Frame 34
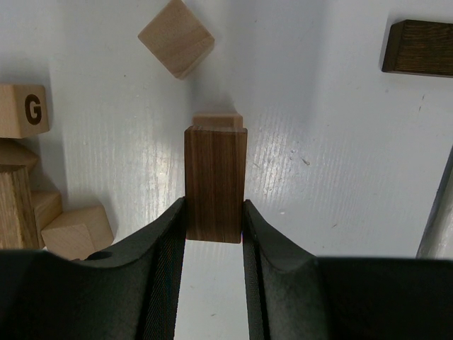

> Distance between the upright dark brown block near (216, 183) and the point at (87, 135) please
They're about 10.7 centimetres apart.
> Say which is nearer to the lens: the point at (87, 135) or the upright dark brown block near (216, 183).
That's the upright dark brown block near (216, 183).
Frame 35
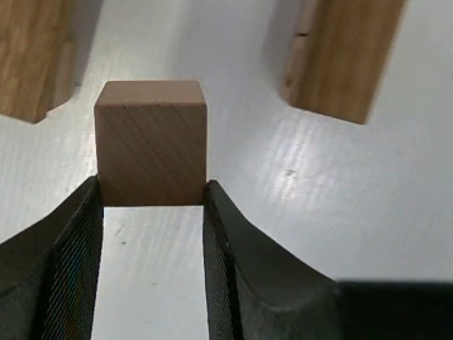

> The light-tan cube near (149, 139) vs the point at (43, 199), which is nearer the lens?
The closer one is the light-tan cube near (149, 139).
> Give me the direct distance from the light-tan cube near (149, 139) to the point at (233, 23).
Estimated: 11.0 centimetres.
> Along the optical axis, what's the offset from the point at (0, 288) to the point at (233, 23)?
It's 16.1 centimetres farther away.
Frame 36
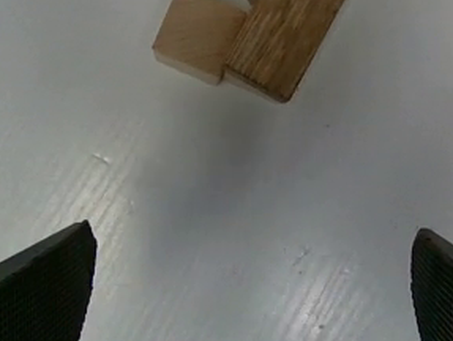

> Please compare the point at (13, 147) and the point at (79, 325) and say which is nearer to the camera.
The point at (79, 325), by the look of it.
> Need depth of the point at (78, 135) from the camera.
I'd estimate 28.0 centimetres.
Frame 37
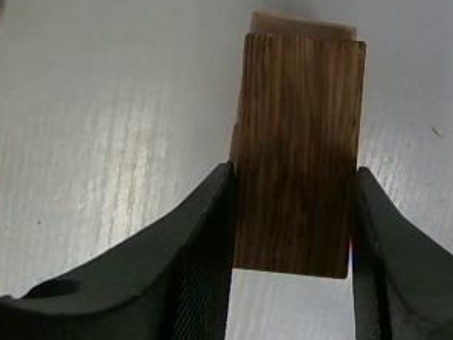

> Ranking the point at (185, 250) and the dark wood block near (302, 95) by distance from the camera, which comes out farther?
Probably the dark wood block near (302, 95).
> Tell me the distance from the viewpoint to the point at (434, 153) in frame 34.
Roughly 20.3 centimetres.
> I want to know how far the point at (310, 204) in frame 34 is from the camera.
Its depth is about 21.0 centimetres.
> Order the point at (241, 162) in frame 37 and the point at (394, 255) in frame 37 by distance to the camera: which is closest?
The point at (394, 255) in frame 37 is nearer the lens.
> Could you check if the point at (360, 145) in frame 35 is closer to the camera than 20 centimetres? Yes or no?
No.
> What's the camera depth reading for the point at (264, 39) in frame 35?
Approximately 23.1 centimetres.
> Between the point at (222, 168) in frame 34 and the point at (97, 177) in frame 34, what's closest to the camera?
I'd say the point at (222, 168) in frame 34.
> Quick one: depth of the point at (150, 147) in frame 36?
That's 28.2 centimetres.
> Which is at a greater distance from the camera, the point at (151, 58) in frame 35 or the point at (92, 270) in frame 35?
Looks like the point at (151, 58) in frame 35.
